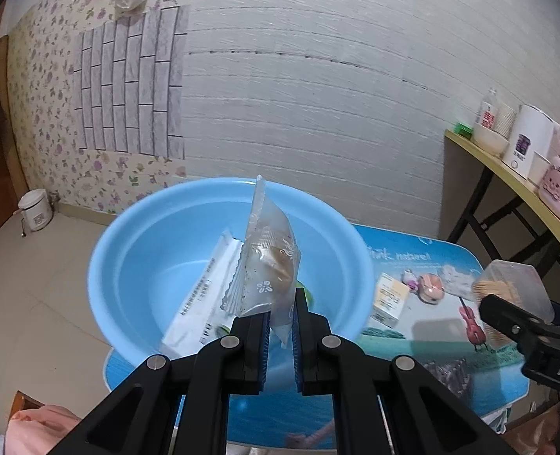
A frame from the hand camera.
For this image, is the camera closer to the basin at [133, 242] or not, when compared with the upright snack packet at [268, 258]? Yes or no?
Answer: no
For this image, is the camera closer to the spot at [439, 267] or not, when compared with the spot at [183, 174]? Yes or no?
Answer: yes
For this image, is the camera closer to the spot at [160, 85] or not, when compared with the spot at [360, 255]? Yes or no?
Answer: no
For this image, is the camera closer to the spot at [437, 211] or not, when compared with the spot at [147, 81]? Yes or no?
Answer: no
